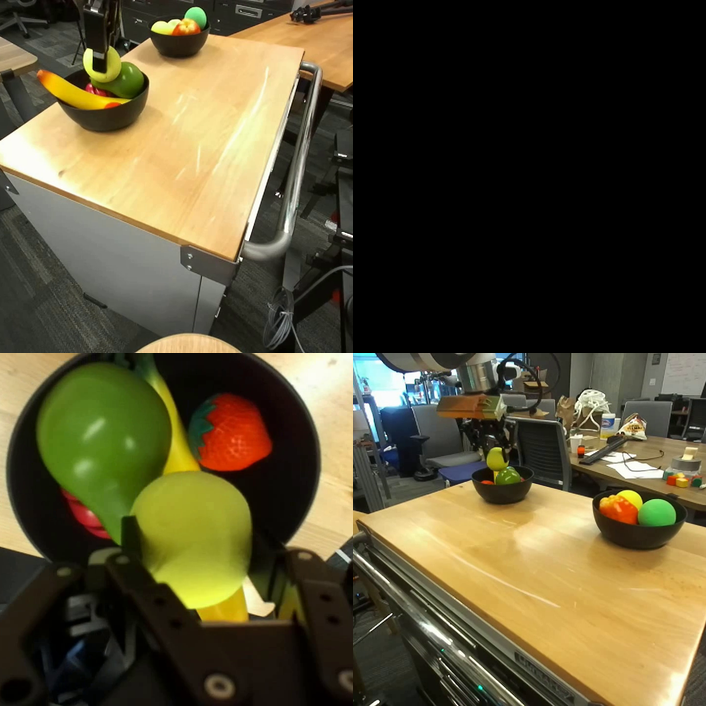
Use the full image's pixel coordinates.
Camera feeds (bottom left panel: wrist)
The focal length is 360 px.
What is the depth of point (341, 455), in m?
0.283
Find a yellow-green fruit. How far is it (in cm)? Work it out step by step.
Location: (193, 530)
Opposite edges: (182, 472), (213, 606)
Size in the image = √((213 - 182)² + (606 - 472)²) = 138 px
Real size ≈ 6.1 cm
Depth = focal length · real size / size in the image = 360 · 6.1 / 138 = 15.9 cm
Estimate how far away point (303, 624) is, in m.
0.090
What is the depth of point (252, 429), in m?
0.238
